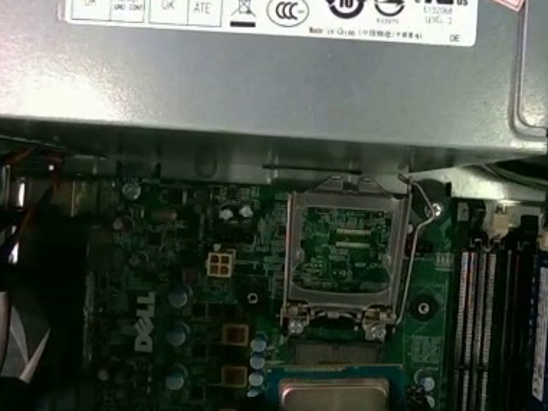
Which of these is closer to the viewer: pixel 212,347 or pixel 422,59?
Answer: Pixel 422,59 is closer to the camera.
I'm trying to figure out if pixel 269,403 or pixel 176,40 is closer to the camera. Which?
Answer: Pretty sure it's pixel 176,40.
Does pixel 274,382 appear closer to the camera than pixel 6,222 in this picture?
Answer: yes
